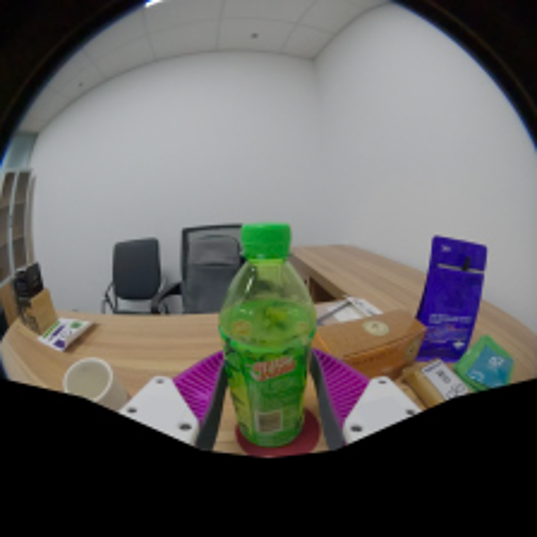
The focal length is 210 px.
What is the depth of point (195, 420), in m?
0.06
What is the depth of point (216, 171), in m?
1.35
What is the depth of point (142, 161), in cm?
119.6
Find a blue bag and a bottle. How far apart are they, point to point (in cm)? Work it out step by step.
Blue bag: pixel (444, 317), depth ≈ 22.1 cm
Bottle: pixel (267, 315), depth ≈ 10.4 cm
Gap across the image ≈ 26.8 cm
Depth gap = 22.1 - 10.4 = 11.7 cm
Distance = √(gap across the image² + depth gap²) = √(26.8² + 11.7²) = 29.2 cm
